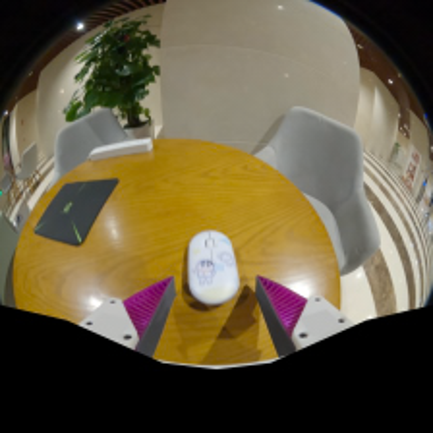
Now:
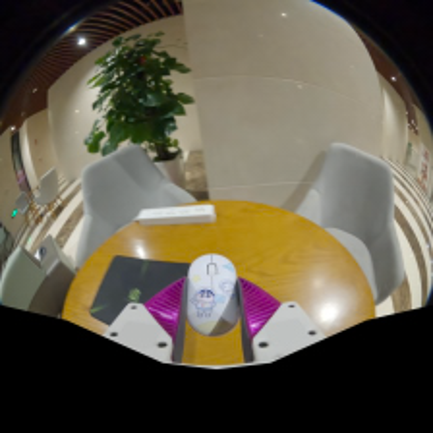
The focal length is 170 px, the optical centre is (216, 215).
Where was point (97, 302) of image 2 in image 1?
[41, 220]
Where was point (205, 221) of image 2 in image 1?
[143, 150]
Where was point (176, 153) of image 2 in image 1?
[147, 121]
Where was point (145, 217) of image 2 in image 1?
[95, 152]
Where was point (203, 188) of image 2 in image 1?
hidden
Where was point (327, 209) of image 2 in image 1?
[284, 168]
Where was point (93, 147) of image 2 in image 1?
[70, 117]
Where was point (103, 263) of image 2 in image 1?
[55, 192]
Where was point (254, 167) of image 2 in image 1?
[210, 124]
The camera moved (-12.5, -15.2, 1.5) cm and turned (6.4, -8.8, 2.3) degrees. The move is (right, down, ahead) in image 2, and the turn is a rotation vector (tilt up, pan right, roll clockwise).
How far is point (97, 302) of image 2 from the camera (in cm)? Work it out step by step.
In image 1: (41, 220)
Lens distortion: too large to triangulate
Depth by eye ≈ 29.6 cm
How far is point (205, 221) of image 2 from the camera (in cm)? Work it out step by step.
In image 1: (143, 150)
Lens distortion: too large to triangulate
Depth by eye ≈ 48.9 cm
